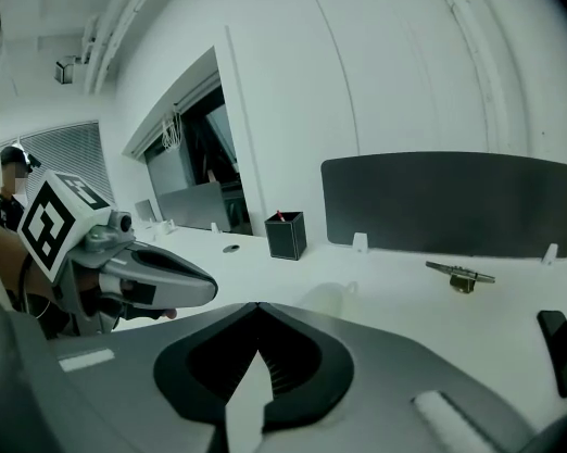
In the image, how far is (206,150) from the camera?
126.3cm

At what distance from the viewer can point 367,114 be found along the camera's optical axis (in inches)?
18.82

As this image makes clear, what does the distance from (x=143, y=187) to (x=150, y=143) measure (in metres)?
0.738

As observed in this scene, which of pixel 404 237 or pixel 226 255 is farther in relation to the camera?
pixel 226 255

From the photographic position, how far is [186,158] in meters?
1.195

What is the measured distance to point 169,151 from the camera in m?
1.369

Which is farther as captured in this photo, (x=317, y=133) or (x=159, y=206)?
(x=159, y=206)

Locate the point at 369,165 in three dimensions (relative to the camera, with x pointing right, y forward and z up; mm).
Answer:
(198, 343, 134)

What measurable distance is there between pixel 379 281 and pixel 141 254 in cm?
40.6

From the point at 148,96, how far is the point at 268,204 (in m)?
1.449

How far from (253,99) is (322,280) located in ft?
2.497

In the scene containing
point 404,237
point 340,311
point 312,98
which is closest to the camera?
point 340,311

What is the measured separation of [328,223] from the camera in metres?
0.455

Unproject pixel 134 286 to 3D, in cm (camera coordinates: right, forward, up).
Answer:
(-11.2, 9.2, -4.9)

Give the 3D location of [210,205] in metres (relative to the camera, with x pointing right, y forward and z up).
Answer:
(-0.332, 0.694, 0.093)

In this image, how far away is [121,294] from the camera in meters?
0.086

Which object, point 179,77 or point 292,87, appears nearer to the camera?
point 292,87

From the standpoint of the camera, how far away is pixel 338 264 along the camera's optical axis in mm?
406

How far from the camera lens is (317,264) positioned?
0.421 m

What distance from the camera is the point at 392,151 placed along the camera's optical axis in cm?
49.7

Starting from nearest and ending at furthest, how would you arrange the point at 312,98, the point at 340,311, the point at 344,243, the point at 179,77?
the point at 340,311, the point at 344,243, the point at 312,98, the point at 179,77

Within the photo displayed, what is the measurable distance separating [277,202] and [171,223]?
0.744 m

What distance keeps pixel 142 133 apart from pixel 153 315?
6.590 ft
